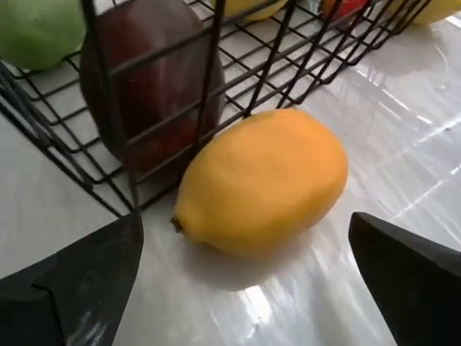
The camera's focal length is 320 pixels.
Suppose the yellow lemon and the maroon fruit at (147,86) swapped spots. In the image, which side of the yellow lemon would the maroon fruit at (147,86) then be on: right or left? right
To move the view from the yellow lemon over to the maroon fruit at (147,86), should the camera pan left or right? left
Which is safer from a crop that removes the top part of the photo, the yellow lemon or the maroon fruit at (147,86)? the yellow lemon
